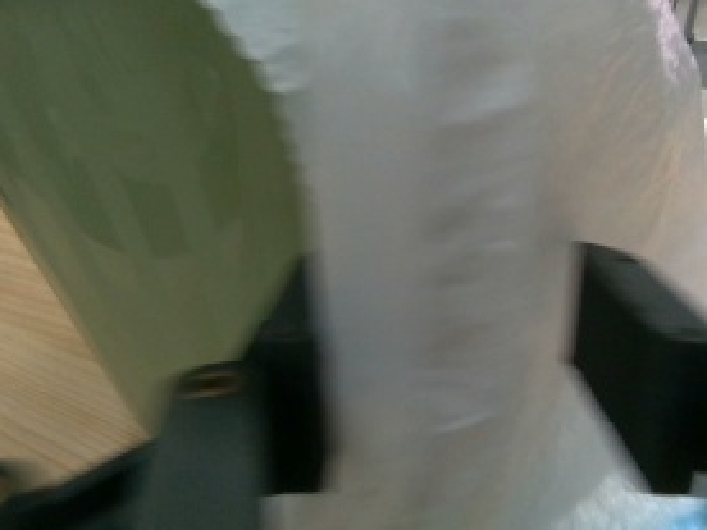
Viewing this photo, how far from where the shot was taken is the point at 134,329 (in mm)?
189

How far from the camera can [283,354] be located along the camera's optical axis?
72mm

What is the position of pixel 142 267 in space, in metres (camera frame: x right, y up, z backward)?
(-0.061, -0.001, -0.171)

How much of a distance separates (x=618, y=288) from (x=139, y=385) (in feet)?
0.58

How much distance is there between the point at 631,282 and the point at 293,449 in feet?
0.18

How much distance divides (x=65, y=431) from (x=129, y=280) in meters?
0.10

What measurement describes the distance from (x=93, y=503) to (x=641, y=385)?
0.07 m

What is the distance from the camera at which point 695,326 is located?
69mm

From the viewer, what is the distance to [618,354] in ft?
0.26

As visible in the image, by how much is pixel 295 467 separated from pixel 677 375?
5.2 cm

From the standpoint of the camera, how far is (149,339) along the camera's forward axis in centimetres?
19.0

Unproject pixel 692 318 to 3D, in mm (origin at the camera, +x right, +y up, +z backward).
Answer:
(46, -7, -71)

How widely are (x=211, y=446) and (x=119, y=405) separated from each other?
214mm

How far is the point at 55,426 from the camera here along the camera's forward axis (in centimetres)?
24.4

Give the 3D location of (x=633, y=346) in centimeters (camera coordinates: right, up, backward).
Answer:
(3.9, -1.1, -7.4)

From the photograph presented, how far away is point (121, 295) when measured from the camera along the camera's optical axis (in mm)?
180

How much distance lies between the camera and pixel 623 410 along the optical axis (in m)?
0.08

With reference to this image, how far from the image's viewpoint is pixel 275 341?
7.2 centimetres
